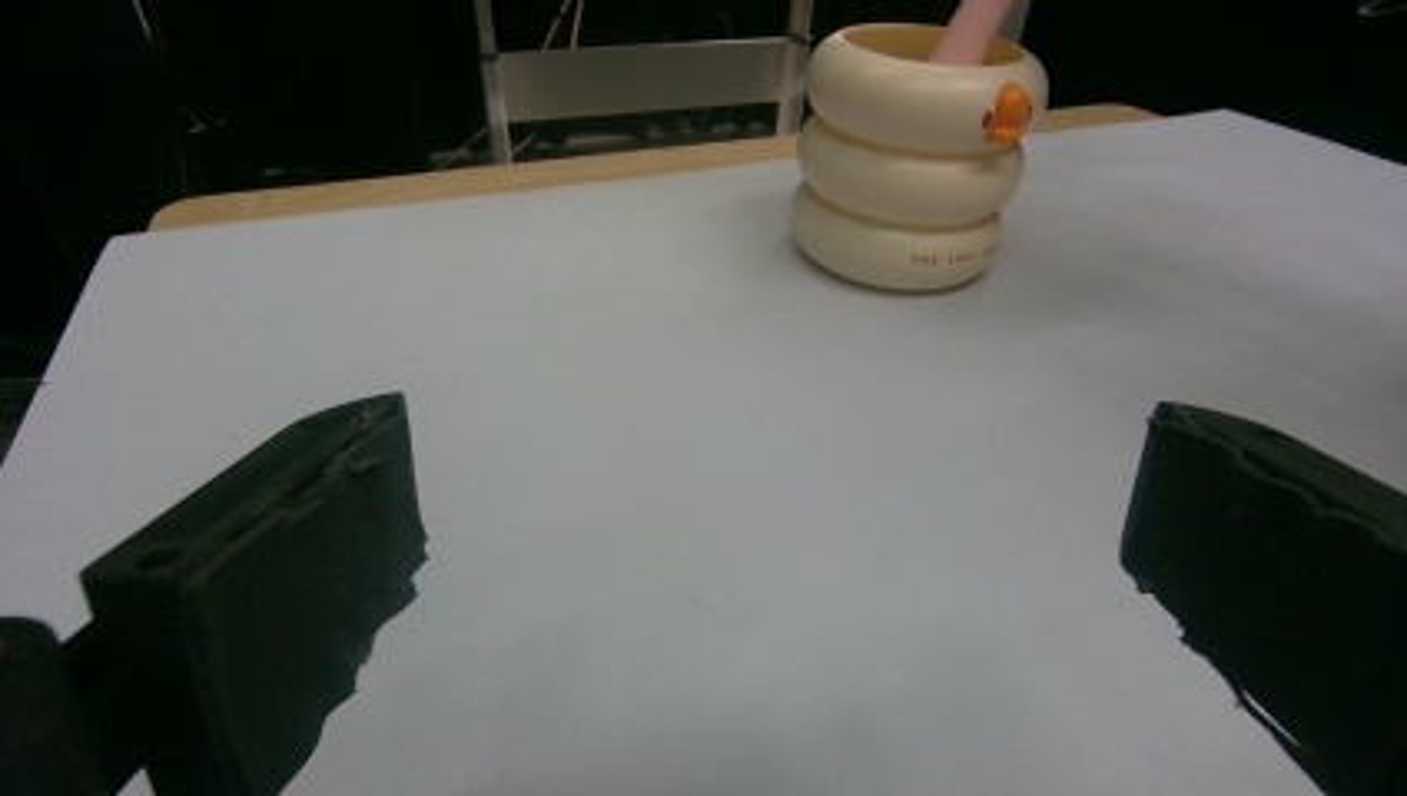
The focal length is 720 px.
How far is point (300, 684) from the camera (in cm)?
6.8
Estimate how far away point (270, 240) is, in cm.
35.5
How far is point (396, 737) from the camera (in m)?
0.17
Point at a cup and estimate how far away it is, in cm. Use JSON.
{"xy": [910, 157], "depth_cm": 29.8}
